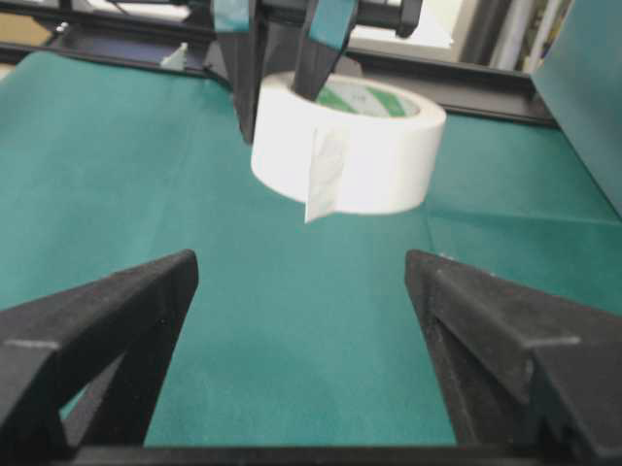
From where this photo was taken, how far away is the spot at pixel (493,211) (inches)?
Somewhere near 25.1 in.
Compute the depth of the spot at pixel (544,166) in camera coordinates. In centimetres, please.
74.0 cm, roughly.
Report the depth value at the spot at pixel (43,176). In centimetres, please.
Maybe 56.7 cm.
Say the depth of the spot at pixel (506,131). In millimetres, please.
Somewhere near 811 mm.
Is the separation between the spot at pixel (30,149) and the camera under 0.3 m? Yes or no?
No.
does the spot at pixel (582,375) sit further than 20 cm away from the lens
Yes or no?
No.
